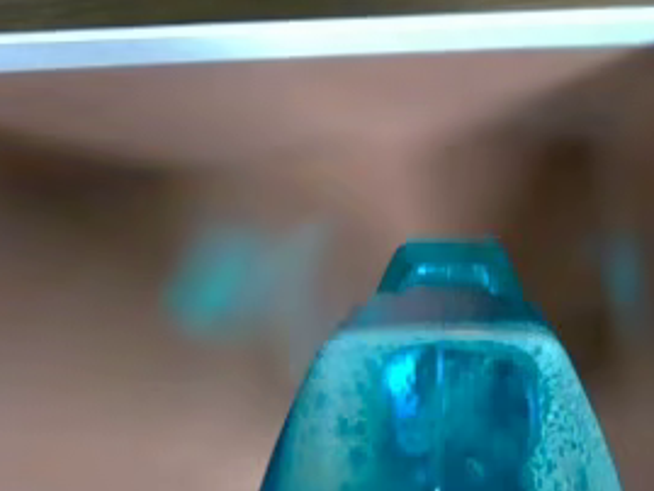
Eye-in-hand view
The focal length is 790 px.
Subtracting the depth of point 475,71 from that of point 443,183 gives 6.3 cm.
The distance from the camera to point 251,151 comes out to 22.7 cm.
Looking through the camera, point 227,219 is about 23.6 cm away.
The camera is separated from point 117,446 by 22.5 cm.
The camera sees point 300,275 at a depth of 23.2 cm.
